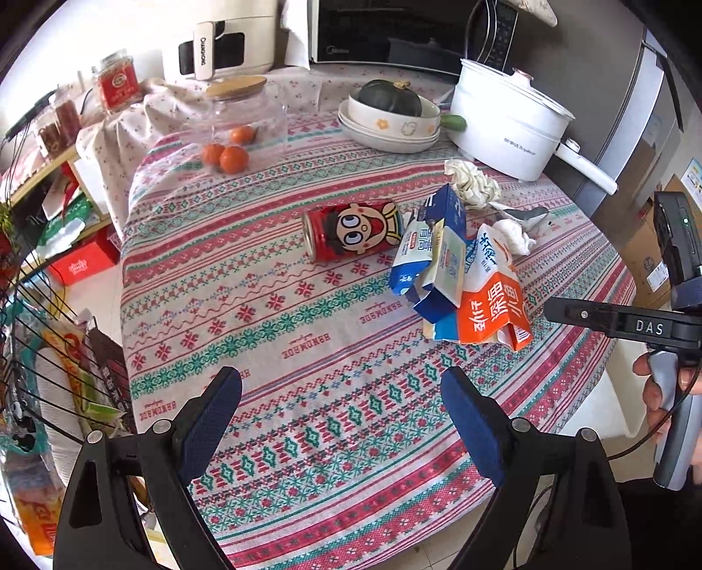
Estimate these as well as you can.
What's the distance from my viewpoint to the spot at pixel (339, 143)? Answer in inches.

15.5 inches

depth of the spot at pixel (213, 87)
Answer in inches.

10.0 inches

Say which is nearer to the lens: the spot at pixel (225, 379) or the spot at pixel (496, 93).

the spot at pixel (225, 379)

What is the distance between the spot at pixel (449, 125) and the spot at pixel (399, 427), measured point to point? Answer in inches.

18.1 inches

